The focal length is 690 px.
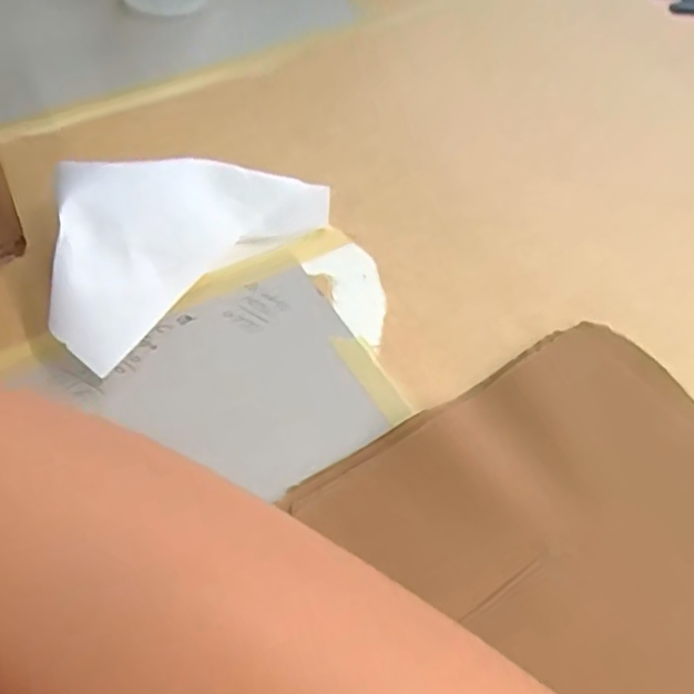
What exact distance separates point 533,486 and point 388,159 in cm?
22.4

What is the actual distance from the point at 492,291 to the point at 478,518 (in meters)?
0.14

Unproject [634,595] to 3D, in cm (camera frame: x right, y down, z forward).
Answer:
(11.9, 10.3, 28.4)

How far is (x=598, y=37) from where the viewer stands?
51.3 cm

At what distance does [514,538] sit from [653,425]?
97 millimetres

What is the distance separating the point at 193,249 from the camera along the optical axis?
1.198ft

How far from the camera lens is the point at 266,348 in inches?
13.91

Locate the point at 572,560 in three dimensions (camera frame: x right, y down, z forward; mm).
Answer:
(96, 91, 292)

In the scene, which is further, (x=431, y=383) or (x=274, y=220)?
(x=274, y=220)

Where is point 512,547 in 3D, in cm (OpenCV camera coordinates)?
(7.1, 8.6, 29.4)

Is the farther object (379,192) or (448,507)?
(379,192)

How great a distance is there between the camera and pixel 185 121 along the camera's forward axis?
18.19 inches

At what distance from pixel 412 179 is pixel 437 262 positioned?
60mm

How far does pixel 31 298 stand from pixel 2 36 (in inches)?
10.62

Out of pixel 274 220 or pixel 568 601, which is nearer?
pixel 568 601

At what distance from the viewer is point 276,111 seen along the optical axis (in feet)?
1.55

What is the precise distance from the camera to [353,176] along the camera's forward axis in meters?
0.43

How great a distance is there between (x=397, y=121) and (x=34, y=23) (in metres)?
0.29

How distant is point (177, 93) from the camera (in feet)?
1.50

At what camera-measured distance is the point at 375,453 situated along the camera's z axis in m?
0.32

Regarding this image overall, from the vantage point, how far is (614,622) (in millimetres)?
278

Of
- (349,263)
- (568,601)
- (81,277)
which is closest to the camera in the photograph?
(568,601)

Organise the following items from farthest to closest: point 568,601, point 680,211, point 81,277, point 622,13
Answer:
point 622,13 > point 680,211 > point 81,277 > point 568,601
